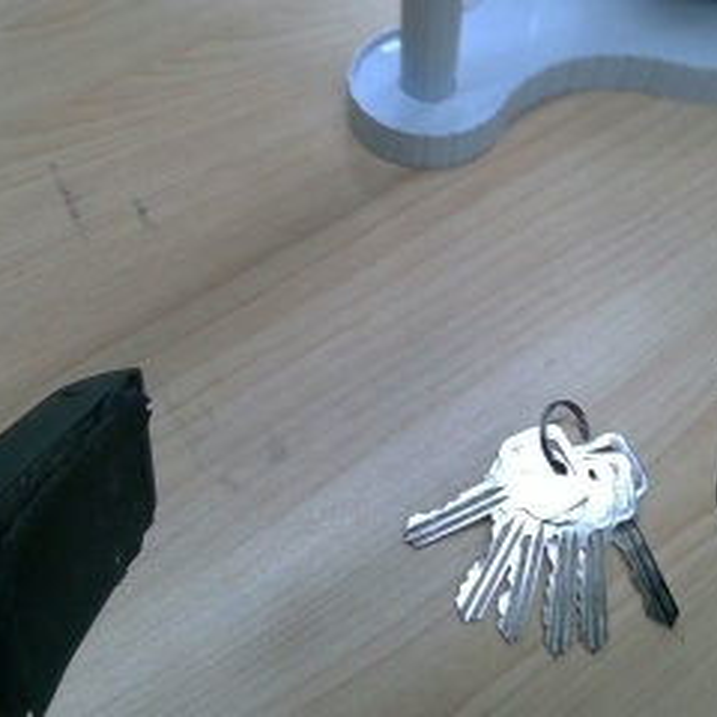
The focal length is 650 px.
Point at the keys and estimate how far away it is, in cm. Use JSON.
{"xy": [545, 524], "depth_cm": 17.7}
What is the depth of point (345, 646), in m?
0.17
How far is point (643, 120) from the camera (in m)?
0.24
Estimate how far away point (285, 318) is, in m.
0.21
